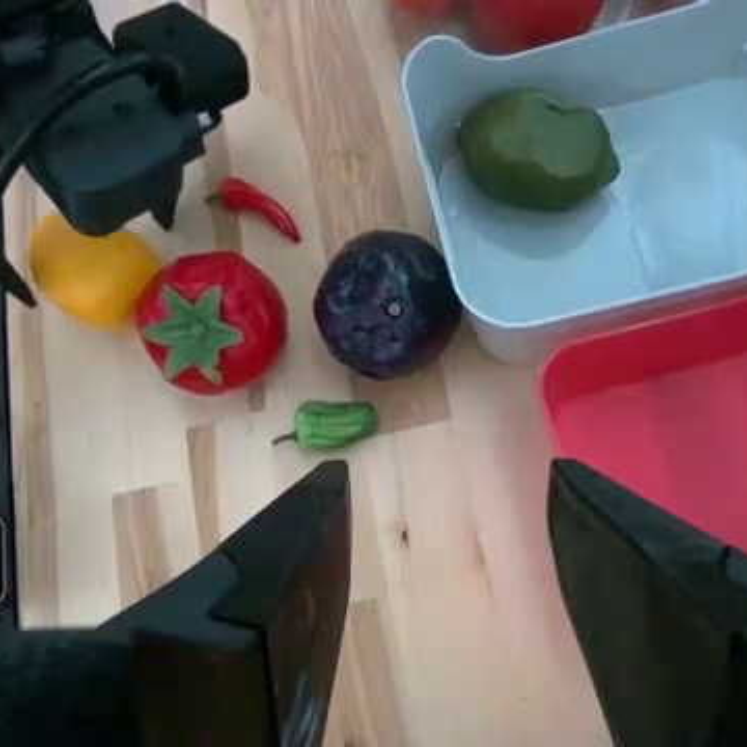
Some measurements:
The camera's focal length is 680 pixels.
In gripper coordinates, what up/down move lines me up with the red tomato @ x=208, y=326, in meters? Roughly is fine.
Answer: down 0.03 meters
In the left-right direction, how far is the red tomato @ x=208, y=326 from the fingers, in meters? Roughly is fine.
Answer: left 0.09 meters
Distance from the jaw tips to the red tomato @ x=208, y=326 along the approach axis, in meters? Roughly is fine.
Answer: about 0.19 meters
